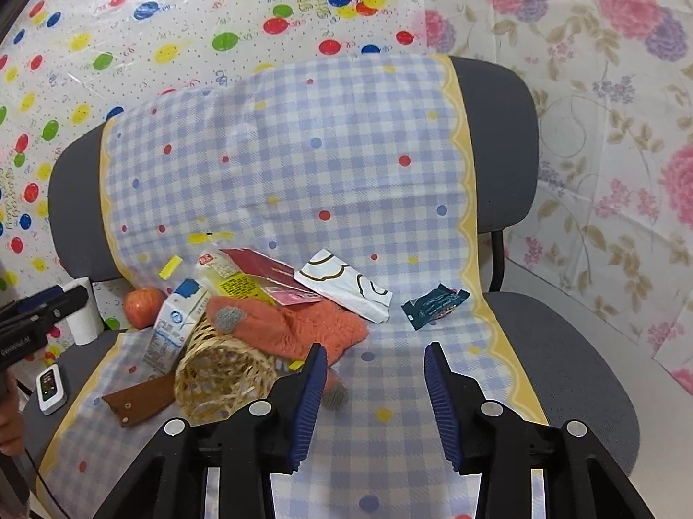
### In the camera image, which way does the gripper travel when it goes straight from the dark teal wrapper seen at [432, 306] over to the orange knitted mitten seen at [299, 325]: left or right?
Left.

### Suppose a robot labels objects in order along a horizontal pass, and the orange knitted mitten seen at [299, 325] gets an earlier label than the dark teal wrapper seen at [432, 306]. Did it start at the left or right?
Left.

